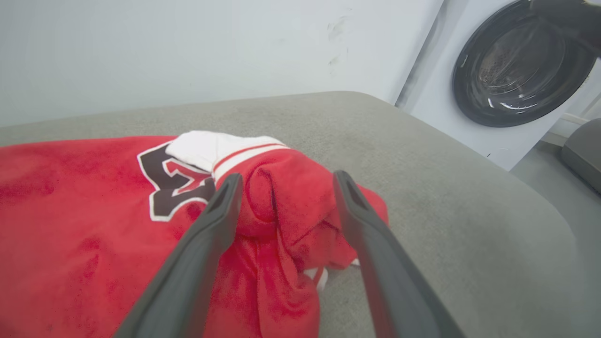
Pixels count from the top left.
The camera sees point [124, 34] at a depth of 0.40 m.
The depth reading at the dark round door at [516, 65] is 0.70 m.
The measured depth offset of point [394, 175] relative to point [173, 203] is 0.15 m.
